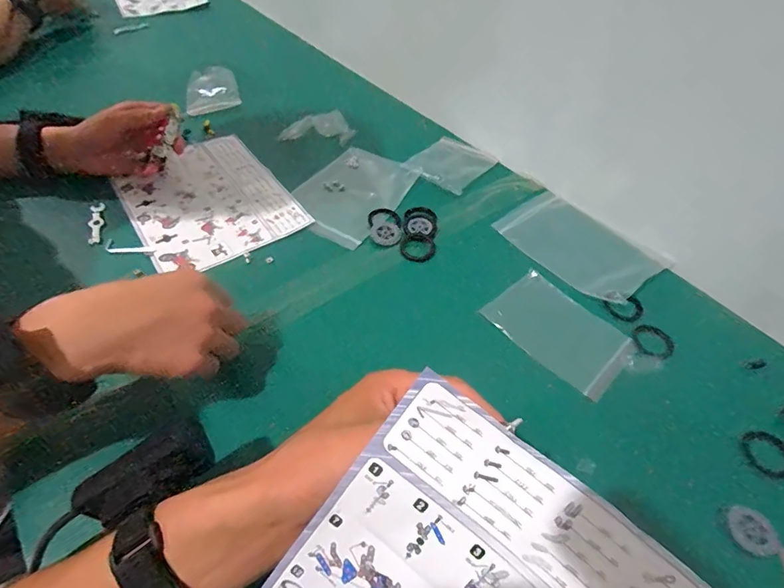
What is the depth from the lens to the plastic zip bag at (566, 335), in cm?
42.8
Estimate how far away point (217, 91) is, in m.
0.668
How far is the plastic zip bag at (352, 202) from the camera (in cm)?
54.8
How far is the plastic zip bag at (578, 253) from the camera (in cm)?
50.1
